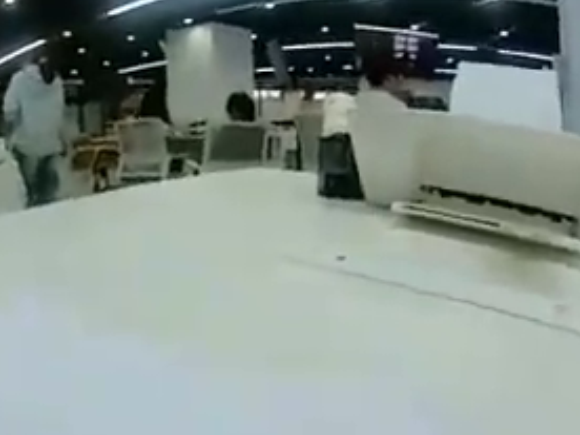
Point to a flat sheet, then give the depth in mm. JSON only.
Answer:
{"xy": [164, 417], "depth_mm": 165}

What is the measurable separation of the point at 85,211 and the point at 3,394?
0.461 m

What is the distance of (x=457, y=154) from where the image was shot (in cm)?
57.6

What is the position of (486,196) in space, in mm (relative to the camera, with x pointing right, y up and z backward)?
(283, 39, -595)

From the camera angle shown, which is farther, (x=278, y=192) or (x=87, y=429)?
(x=278, y=192)

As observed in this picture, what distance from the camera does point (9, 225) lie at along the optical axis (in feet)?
1.641

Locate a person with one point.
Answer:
(38, 122)

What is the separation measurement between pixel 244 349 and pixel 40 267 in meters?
0.229

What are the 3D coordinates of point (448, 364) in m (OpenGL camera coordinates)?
(0.088, -0.075, -0.220)

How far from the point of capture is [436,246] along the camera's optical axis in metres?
0.456

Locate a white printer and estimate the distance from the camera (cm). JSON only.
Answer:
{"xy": [496, 177], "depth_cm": 56.7}

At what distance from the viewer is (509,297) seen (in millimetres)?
322

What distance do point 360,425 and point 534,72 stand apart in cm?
83.4

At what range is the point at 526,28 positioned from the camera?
467.8cm

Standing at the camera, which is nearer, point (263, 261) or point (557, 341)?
point (557, 341)

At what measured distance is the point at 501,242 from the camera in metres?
0.499

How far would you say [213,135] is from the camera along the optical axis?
2.744m

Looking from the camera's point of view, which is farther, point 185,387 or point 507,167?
point 507,167

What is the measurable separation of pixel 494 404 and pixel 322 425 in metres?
0.088

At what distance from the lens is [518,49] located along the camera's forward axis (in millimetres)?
4835
